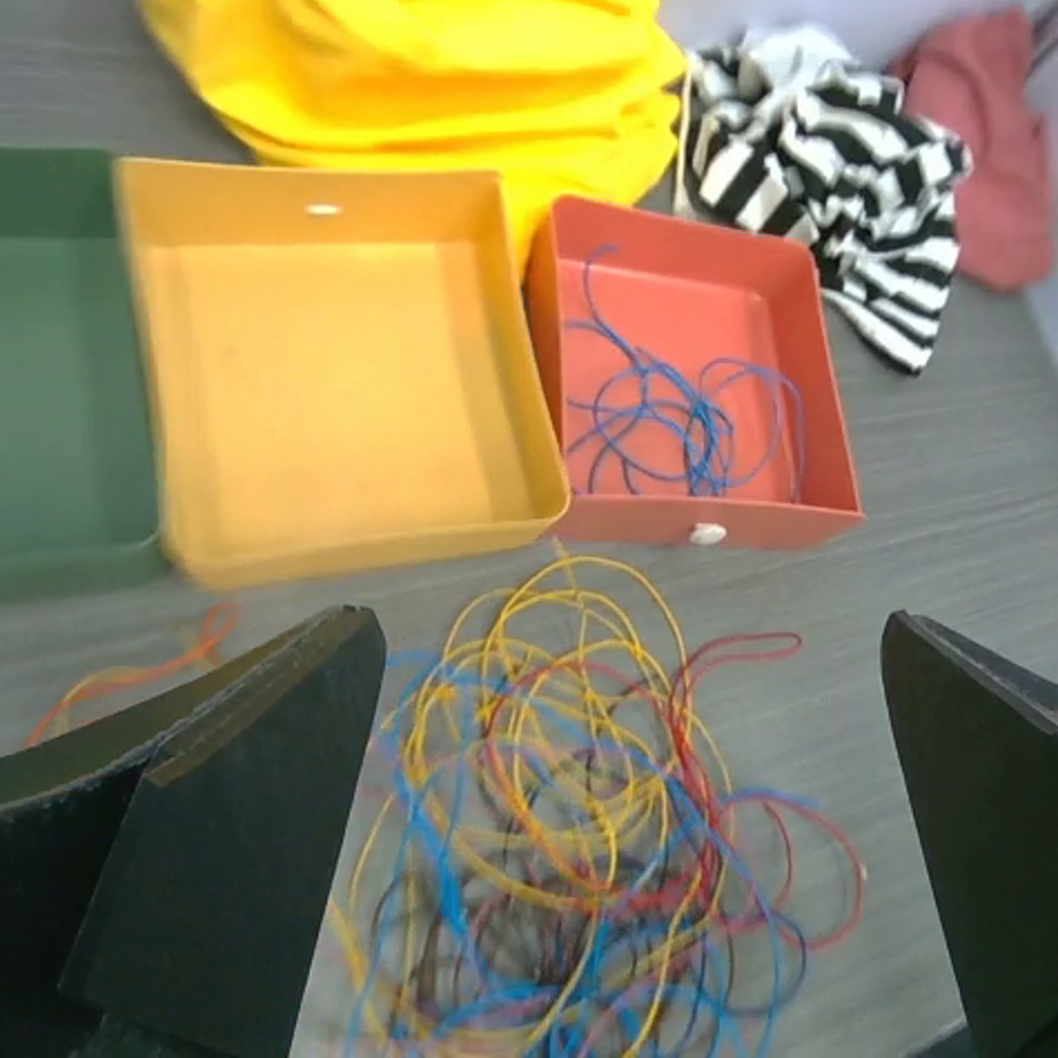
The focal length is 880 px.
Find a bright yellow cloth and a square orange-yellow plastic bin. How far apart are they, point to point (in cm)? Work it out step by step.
Bright yellow cloth: at (531, 83), depth ≈ 49.6 cm
Square orange-yellow plastic bin: at (348, 399), depth ≈ 47.1 cm
Offset in the image plane ≈ 20.7 cm
Depth offset = 49.6 − 47.1 = 2.5 cm
Distance = √(offset in the image plane² + depth offset²) = √(20.7² + 2.5²) = 20.9 cm
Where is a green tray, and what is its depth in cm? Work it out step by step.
Position in the image: (47, 473)
Opposite edges: (51, 150), (51, 593)
Span in pixels = 593 − 150 = 443 px
True span ≈ 20.5 cm
Depth = focal length × true span / span in pixels = 880 × 20.5 / 443 = 40.7 cm
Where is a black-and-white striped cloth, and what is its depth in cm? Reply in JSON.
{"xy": [818, 161], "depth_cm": 60.6}
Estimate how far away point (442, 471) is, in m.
0.479
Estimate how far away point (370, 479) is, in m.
0.462
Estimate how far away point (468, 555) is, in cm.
47.6
